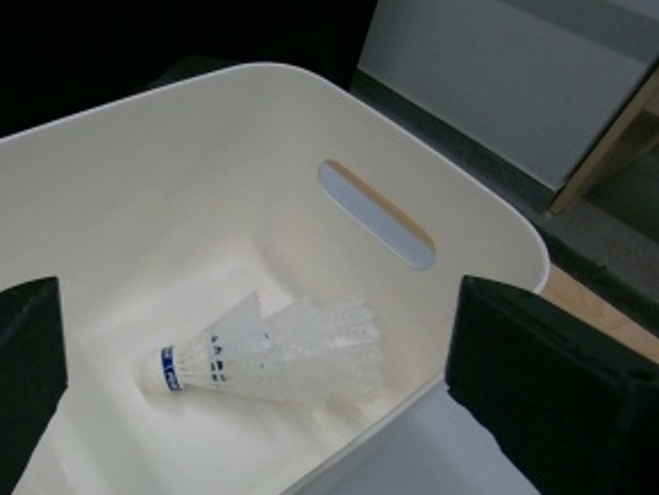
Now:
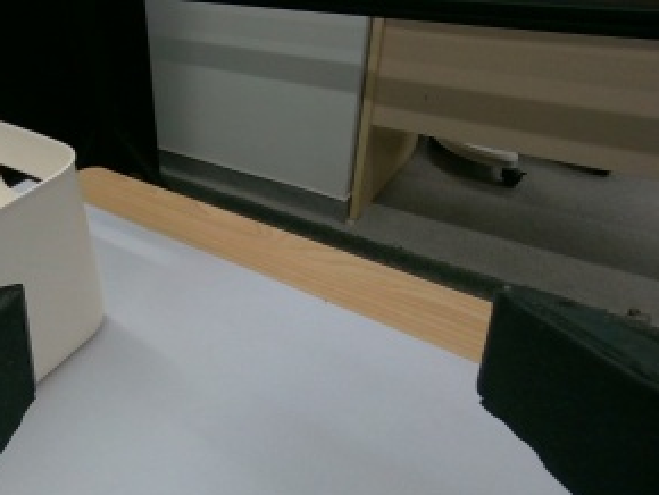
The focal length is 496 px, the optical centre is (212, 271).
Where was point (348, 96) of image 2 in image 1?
[635, 66]
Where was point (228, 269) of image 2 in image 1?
hidden
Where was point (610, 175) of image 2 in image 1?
out of view
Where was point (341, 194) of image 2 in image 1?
[555, 181]
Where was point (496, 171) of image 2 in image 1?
out of view
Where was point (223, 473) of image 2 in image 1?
out of view
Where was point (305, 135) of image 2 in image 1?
[542, 97]
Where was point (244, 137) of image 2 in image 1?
[459, 78]
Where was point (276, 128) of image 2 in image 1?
[506, 78]
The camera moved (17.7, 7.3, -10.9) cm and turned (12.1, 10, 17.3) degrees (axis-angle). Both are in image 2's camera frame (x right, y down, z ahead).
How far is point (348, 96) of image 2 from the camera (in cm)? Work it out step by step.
In image 1: (635, 66)
Lens distortion: small
Corrected for the turn = (635, 66) rotated by (-12.1, -10, -17.3) degrees = (431, 111)
Shift in x = 431 - 348 = 83 px
Pixels from centre = 431 - 212 = 219 px
Depth = (focal length * move right - pixels from centre * move ahead) / shift = (496 * 17.7 - 219 * (-10.9)) / 83 = (8779.2 - (-2387.1)) / 83 = 11166.3 / 83 = 134.5 cm
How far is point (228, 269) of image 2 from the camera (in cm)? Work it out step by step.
In image 1: hidden, so can't triangulate
Depth by eye ≈ 45.3 cm
